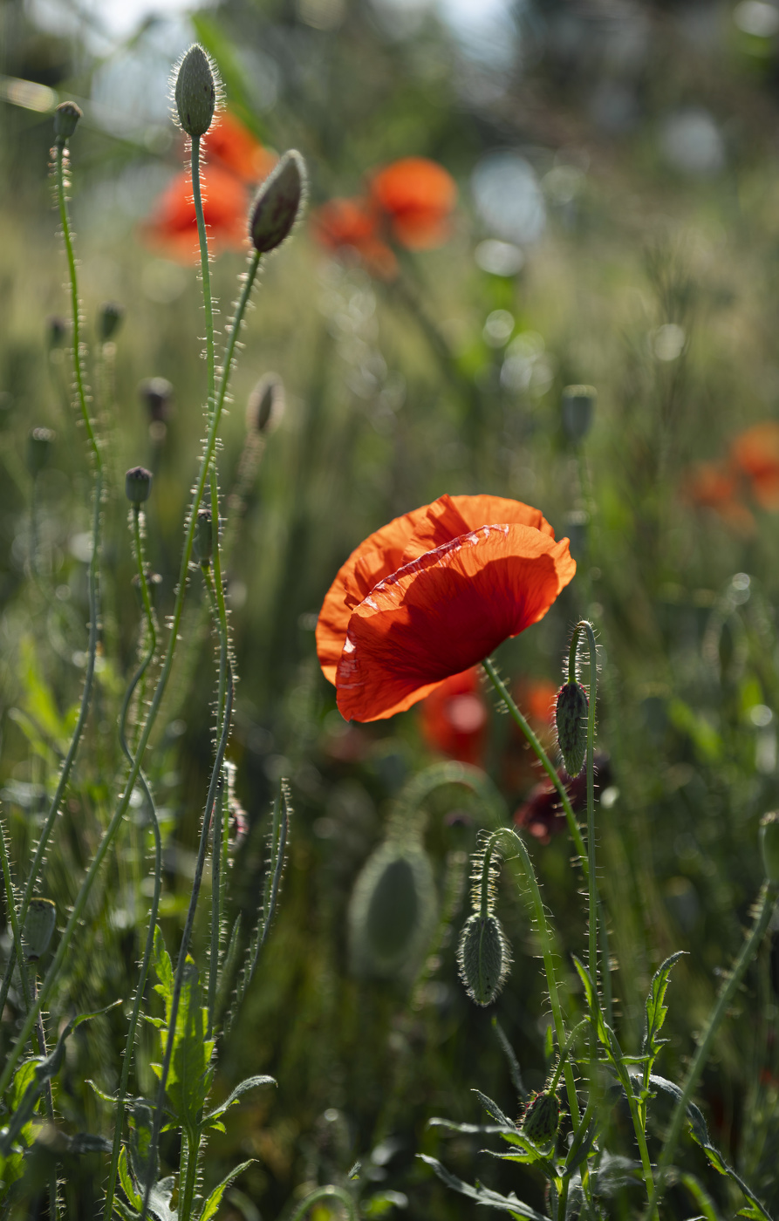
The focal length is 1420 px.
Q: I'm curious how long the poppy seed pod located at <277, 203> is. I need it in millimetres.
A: 21 millimeters
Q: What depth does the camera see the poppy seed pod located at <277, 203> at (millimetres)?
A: 281 millimeters
